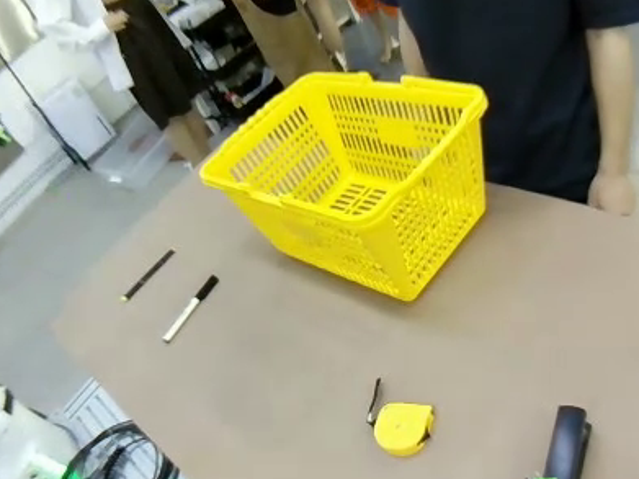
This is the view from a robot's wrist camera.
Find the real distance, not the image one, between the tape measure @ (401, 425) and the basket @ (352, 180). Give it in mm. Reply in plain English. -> Approximately 485 millimetres.
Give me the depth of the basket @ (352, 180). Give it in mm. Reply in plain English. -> About 993 millimetres from the camera.
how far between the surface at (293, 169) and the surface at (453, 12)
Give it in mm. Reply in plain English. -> roughly 351 millimetres
